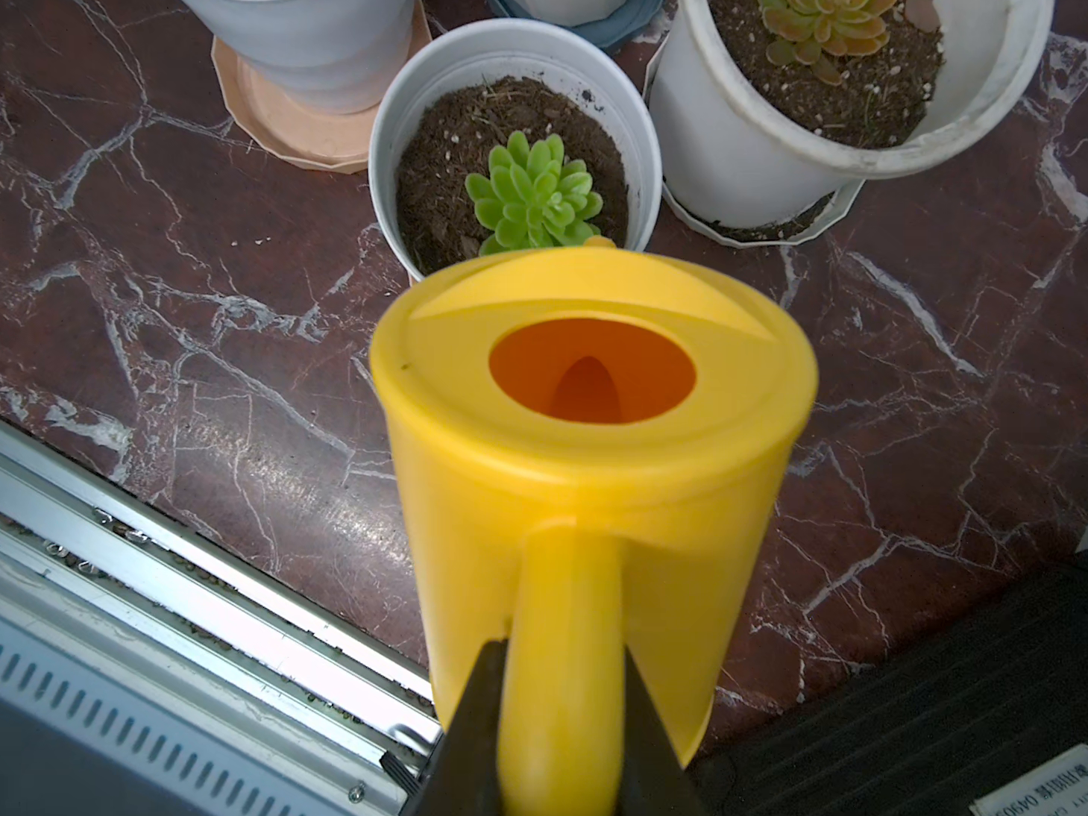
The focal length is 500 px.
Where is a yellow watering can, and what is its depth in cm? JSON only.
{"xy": [637, 459], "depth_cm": 7.6}
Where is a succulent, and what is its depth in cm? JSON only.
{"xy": [831, 3], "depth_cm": 23.9}
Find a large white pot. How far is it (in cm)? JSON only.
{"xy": [502, 46], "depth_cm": 23.7}
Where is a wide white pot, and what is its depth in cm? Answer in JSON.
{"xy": [324, 37], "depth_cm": 24.4}
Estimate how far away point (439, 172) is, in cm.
25.1
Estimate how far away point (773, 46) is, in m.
0.258
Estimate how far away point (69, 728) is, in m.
0.311
